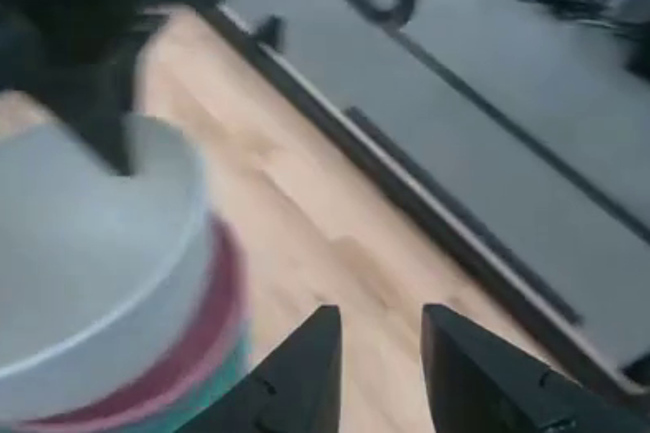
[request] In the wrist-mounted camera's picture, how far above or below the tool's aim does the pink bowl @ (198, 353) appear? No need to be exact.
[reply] 8 centimetres down.
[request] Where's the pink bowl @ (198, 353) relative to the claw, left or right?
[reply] Left.
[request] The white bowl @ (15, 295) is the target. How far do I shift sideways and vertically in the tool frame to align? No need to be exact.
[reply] 18 centimetres left, 7 centimetres down.
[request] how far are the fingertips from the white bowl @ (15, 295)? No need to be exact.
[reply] 25 centimetres.
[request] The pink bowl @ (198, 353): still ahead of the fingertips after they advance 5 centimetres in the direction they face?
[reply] Yes.
